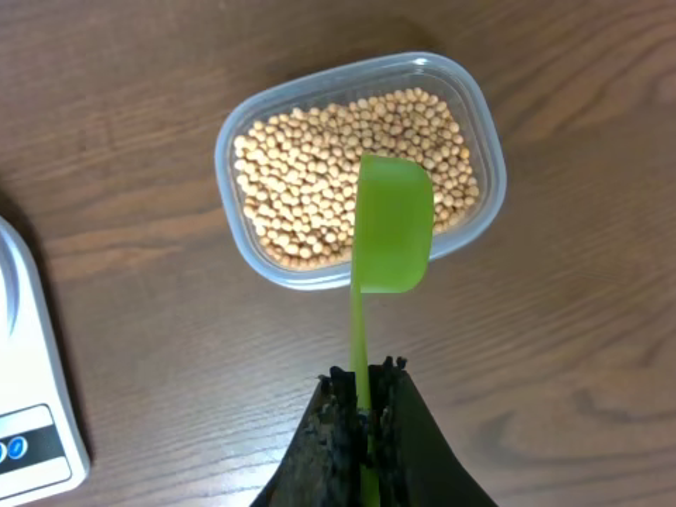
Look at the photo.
Tell me how far it is between point (10,97) and point (607,158). Use millimeters. Digits only.
442
Between point (393,442) and point (407,48), what's closest to the camera?
point (393,442)
Find the depth of point (10,97). Use millimeters. Digits only.
340
What distance separates point (383,469) from the camera? Use millimeters. Digits only.
64
Please report the distance between the lens and point (93,431). Use millimeters. Digits only.
326
Does point (607,158) appear closer to the camera than point (361,435) in this picture? Answer yes or no.
No
